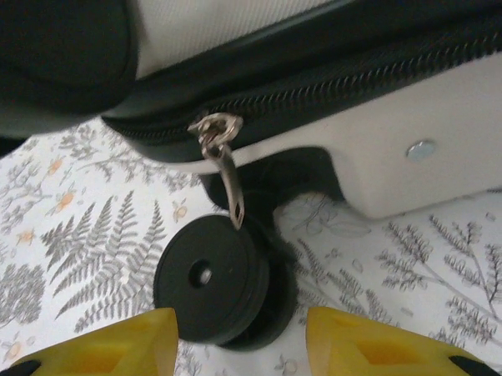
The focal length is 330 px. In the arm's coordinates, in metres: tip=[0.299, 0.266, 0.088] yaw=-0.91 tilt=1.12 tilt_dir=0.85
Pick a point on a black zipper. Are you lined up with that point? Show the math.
Black zipper: pixel (438, 58)
Where the gripper would land if lowered vertically: (298, 366)
Offset right in the picture: about 0.061 m
Offset up in the picture: about 0.038 m
Picture right, in the arm's axes = (cos(yaw), sin(yaw)) = (cos(-0.91), sin(-0.91)) = (0.614, -0.790)
Picture up, in the arm's axes = (-sin(yaw), cos(yaw)) = (0.790, 0.614)
Move = offset right * picture right + offset up * picture up = 0.061 * (0.614, -0.790) + 0.038 * (0.790, 0.614) = (0.067, -0.025) m
Target = tip + move = (0.299, 0.266) + (0.067, -0.025) = (0.366, 0.241) m
Length of the move = sqrt(0.067^2 + (-0.025)^2) = 0.072 m
Lined up (within 0.02 m)? 0.072 >= 0.02, so no
